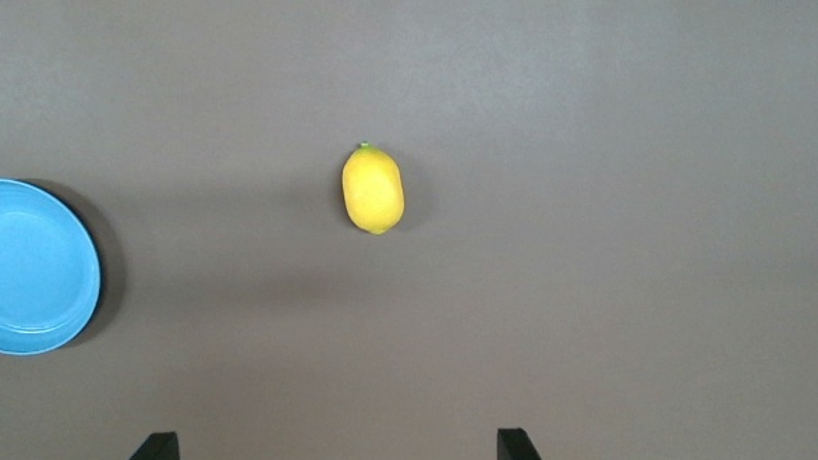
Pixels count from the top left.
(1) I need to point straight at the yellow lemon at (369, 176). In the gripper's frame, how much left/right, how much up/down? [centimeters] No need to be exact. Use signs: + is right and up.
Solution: [1, 8]
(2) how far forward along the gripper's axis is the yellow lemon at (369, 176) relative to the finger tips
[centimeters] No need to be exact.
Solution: 37
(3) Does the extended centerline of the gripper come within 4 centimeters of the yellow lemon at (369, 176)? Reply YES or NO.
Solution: NO.
